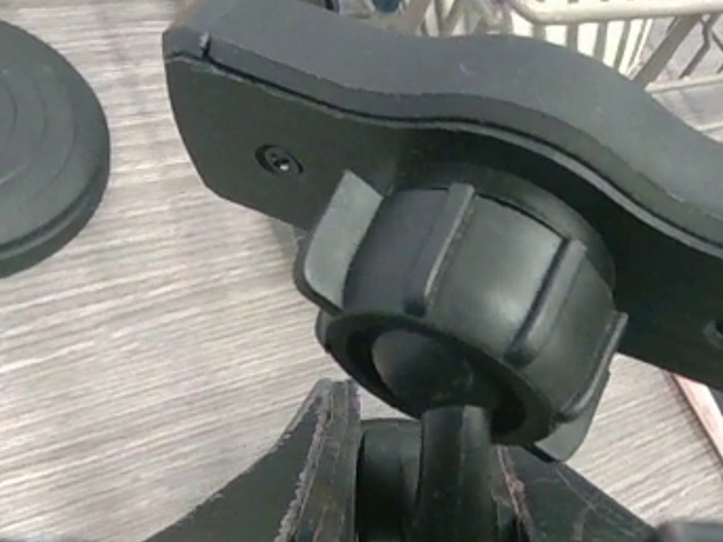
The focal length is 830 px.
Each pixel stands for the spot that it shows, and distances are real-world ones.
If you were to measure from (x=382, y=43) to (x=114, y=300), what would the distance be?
0.220m

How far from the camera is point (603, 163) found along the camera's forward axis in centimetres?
7.9

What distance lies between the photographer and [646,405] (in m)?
0.337

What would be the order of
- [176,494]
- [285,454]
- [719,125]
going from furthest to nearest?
[719,125]
[176,494]
[285,454]

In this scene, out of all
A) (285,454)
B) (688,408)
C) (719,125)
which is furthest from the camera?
(719,125)

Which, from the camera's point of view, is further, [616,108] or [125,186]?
[125,186]

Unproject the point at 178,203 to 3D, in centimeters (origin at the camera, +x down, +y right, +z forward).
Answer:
(-2.5, -6.9, 32.1)

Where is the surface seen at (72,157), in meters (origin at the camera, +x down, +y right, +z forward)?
(-0.039, -0.100, 0.300)

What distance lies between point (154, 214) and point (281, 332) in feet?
0.213

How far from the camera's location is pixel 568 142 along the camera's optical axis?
0.079 metres

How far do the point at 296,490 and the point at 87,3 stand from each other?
0.315 m

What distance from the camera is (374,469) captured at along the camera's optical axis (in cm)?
12.0

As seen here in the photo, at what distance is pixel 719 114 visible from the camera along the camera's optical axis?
17.93 inches

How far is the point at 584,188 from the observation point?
80 millimetres

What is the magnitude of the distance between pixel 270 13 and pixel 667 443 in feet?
0.939

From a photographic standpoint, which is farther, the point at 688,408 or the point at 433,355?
the point at 688,408

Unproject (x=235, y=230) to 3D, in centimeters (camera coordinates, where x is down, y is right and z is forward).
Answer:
(-1.5, -4.8, 32.2)

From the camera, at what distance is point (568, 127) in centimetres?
7.9

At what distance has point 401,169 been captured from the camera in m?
0.093

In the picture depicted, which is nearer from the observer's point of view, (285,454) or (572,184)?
(572,184)

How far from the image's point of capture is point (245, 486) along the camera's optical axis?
9.7 cm

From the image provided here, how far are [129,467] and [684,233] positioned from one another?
0.223 meters
